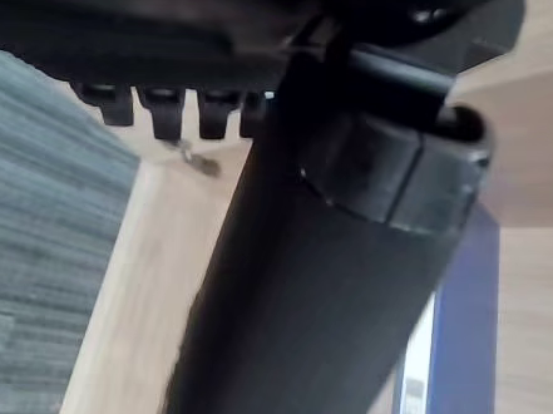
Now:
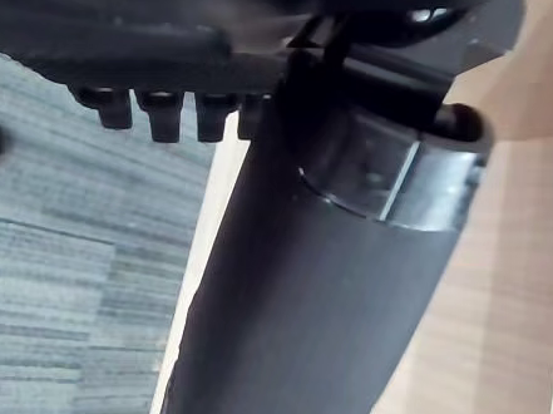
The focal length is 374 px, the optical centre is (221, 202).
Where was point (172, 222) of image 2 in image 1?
[74, 292]
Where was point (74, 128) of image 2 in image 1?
out of view
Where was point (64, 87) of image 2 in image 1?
out of view
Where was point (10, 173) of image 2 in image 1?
out of view
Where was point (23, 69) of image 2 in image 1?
out of view
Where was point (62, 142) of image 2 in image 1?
out of view
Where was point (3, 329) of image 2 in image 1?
out of view
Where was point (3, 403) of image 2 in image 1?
out of view
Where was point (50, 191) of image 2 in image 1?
out of view
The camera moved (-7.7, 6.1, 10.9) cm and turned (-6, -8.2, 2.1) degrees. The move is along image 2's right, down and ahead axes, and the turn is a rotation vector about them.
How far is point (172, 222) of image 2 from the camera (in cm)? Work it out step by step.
Same point in image 1: (74, 292)
Lens distortion: small
Without the rotation = (74, 292) rotated by (6, 8.2, -2.1) degrees = (138, 252)
Disparity in x = 138 − 172 = -34 px
Pixels from centre = 138 − 221 = -83 px
Depth = (focal length × move right − pixels from centre × move ahead) / disparity = (374 × (-7.7) − (-83) × 10.9) / (-34) = (-2879.8 − (-904.7)) / (-34) = -1975.1 / (-34) = 58.1 cm
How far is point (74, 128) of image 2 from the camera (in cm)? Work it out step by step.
Same point in image 1: out of view, so can't triangulate
Depth by eye ≈ 49.9 cm
